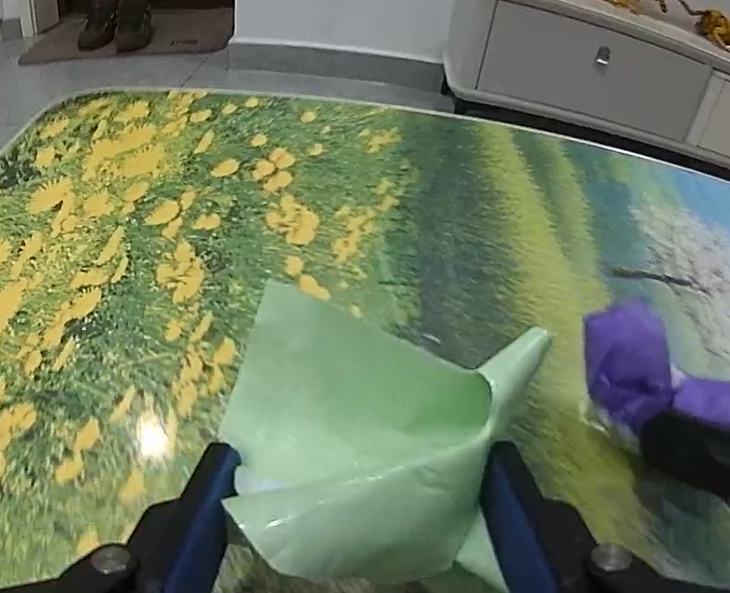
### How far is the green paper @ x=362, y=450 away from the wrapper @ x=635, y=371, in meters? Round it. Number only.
0.09

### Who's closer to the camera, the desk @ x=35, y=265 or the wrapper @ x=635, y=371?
wrapper

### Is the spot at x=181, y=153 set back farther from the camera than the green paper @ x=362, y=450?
Yes.

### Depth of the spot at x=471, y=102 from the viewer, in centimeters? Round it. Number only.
124

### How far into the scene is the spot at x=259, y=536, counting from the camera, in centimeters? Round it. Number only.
9

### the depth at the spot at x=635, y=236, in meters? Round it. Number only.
0.25

